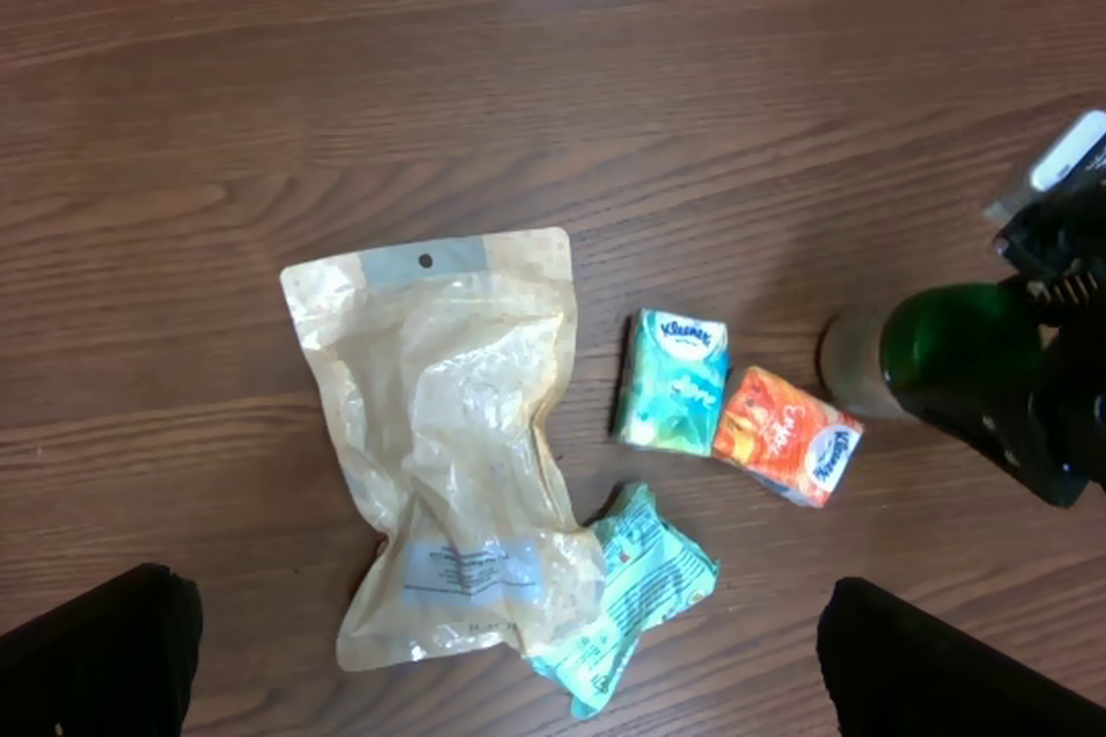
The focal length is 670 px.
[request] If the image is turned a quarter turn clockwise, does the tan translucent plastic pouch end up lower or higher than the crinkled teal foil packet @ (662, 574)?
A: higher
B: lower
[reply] A
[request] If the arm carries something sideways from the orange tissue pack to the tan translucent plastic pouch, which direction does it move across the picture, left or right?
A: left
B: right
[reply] A
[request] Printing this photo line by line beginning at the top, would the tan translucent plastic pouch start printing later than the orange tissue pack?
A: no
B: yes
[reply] A
